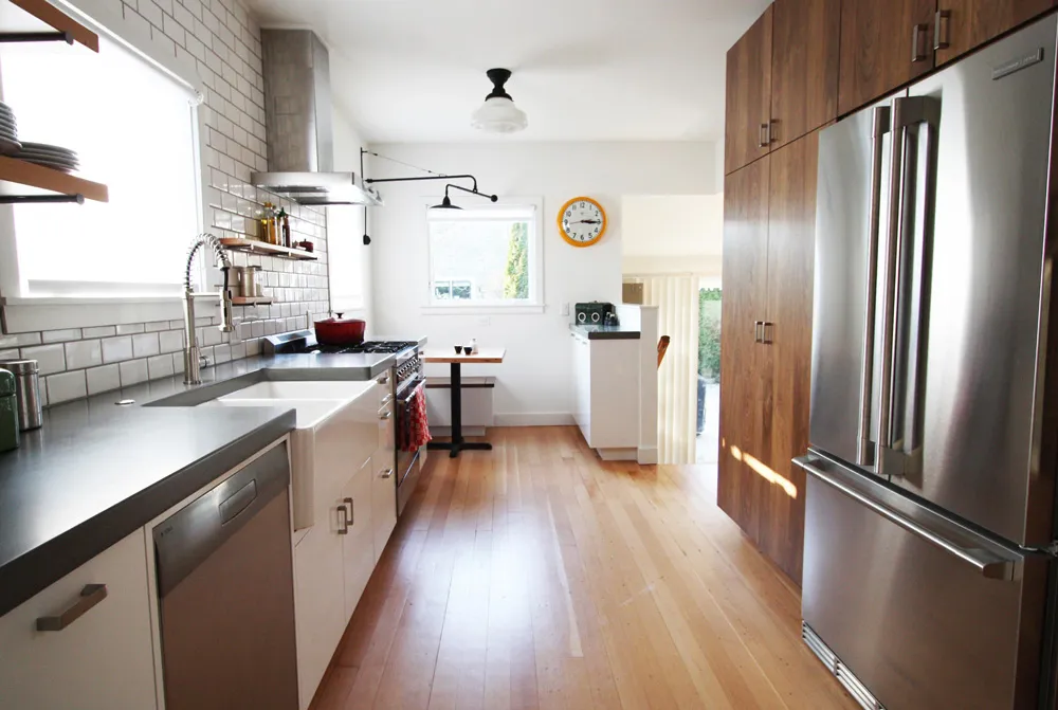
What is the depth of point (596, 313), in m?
5.180
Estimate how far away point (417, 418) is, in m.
3.234
